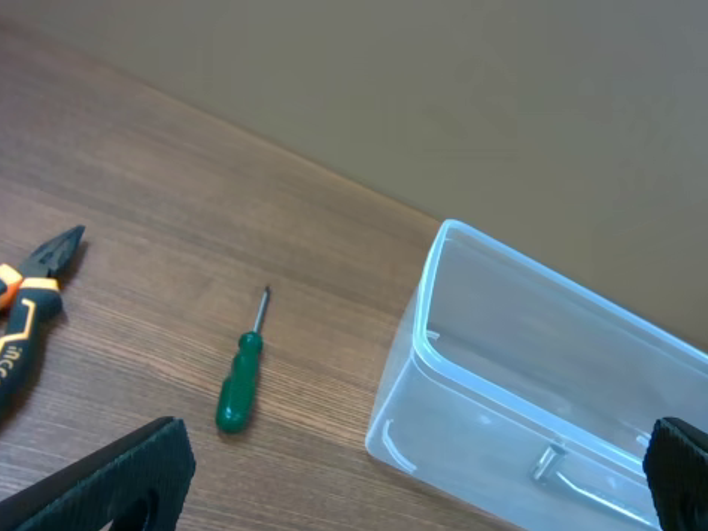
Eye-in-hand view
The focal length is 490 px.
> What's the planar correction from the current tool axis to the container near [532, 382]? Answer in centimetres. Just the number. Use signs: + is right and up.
+9.9, -21.2
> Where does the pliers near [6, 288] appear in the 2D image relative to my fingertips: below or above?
above
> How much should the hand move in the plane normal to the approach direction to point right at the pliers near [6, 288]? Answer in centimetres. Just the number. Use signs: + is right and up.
-22.1, -4.8
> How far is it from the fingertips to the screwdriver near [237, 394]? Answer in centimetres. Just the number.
20.6
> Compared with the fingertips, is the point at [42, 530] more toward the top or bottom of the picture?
bottom
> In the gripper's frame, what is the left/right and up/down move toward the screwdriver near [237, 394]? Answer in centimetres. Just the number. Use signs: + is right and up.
-10.4, -10.9
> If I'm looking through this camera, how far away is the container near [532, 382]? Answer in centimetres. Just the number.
43.9
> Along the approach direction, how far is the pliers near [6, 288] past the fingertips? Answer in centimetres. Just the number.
15.2
